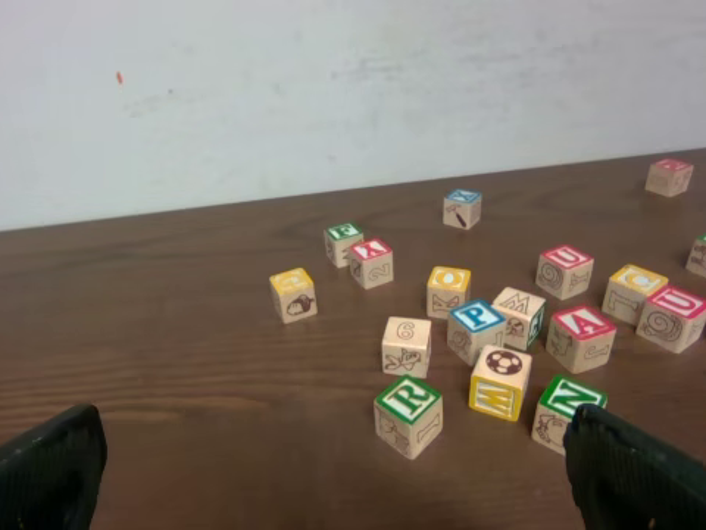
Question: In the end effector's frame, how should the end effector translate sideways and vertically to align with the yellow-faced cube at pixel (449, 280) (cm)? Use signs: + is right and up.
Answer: (9, -10)

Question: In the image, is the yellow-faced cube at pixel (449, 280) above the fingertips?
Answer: yes

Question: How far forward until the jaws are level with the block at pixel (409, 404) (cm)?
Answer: 14

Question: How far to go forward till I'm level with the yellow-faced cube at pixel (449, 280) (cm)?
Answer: 26

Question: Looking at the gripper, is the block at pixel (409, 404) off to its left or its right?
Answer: right

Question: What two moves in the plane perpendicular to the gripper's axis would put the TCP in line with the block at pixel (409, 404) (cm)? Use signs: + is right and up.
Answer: (5, -12)

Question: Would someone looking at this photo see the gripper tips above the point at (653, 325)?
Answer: no

